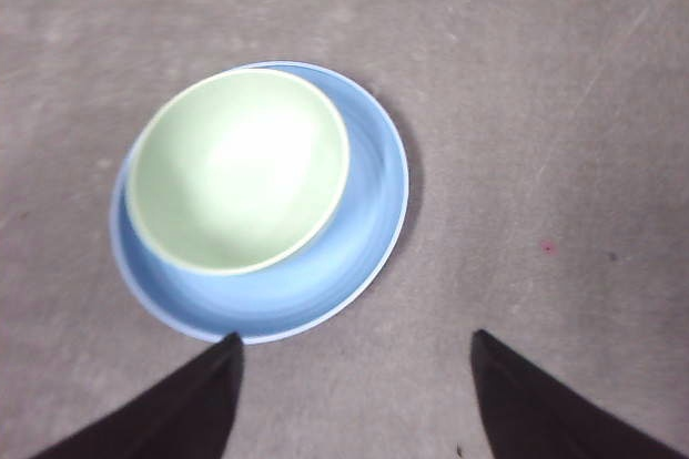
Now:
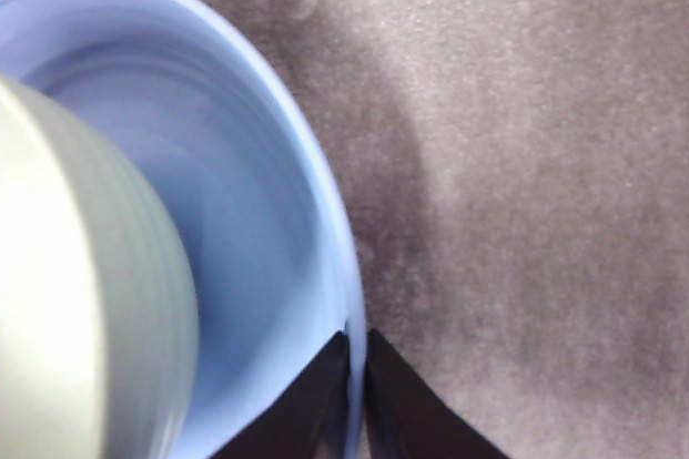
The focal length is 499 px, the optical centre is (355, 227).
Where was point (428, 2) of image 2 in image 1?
[423, 100]
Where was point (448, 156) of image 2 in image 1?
[426, 152]
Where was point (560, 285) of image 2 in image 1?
[463, 197]
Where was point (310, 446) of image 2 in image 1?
on the gripper
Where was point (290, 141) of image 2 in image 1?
[370, 133]
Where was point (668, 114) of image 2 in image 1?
[500, 147]
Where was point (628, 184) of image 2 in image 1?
[487, 167]
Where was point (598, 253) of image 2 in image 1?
[476, 188]
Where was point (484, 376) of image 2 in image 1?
[433, 228]
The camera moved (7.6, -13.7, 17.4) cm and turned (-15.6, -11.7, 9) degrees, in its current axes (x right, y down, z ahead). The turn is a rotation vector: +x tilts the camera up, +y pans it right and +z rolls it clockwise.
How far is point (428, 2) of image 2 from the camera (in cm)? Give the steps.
Match in image 1: (423, 100)
Lens distortion: small
Corrected for the turn = (423, 100) rotated by (15.6, 11.7, -9) degrees = (510, -91)
Disparity in y = -91 - 2 = -93 px
Pixels from centre = -91 - 227 = -318 px
Depth = (focal length × move down - pixels from centre × move ahead) / disparity = (499 × (-13.7) - (-318) × 17.4) / (-93) = (-6836.3 - (-5533.2)) / (-93) = -1303.1 / (-93) = 14.0 cm
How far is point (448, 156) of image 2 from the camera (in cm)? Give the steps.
Match in image 1: (426, 152)
Lens distortion: small
Corrected for the turn = (426, 152) rotated by (15.6, 11.7, -9) degrees = (520, -26)
Disparity in y = -26 - 156 = -182 px
Pixels from centre = -26 - 227 = -253 px
Depth = (focal length × move down - pixels from centre × move ahead) / disparity = (499 × (-13.7) - (-253) × 17.4) / (-182) = (-6836.3 - (-4402.2)) / (-182) = -2434.1 / (-182) = 13.4 cm
